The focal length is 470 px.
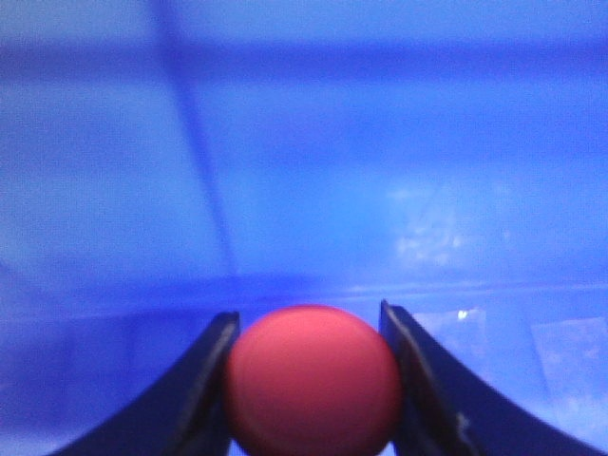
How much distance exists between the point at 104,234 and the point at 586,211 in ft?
0.45

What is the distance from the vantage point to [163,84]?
0.08 m

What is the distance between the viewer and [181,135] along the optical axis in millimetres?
94

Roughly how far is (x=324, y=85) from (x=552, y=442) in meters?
0.06

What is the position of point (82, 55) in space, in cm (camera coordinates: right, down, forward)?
(-3.5, -2.6, 7.5)

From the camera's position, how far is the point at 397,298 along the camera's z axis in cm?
18.5

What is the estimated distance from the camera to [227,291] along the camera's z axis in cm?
17.3

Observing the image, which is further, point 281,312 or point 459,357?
point 459,357

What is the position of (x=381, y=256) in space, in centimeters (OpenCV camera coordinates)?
(2.7, 1.3, 15.7)

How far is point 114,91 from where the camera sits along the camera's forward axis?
0.08 m

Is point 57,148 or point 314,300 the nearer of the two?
point 57,148

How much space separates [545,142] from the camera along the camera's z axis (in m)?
0.10

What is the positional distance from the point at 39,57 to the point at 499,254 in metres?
0.14

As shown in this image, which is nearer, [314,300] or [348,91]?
[348,91]

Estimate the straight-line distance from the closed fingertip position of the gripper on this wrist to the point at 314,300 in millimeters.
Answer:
65

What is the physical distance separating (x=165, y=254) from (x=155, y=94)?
70mm

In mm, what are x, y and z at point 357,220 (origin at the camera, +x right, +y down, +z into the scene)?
(16, 1, 133)

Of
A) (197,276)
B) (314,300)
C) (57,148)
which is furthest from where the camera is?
(314,300)

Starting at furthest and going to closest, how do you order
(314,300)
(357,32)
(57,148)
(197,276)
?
(314,300) → (197,276) → (57,148) → (357,32)

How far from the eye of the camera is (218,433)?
0.09 metres

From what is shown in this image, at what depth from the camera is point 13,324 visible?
172 millimetres

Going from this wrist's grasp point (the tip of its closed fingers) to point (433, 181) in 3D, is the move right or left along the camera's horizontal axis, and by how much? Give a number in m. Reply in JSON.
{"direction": "right", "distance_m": 0.030}

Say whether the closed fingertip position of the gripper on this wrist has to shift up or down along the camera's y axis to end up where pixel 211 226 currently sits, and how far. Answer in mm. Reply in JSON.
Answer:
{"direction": "up", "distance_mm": 29}

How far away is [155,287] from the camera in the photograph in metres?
0.17

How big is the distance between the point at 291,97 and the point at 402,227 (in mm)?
66

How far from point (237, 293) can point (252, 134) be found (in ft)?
0.30

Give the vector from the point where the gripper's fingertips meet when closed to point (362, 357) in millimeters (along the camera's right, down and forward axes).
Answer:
(9, -4, -22)
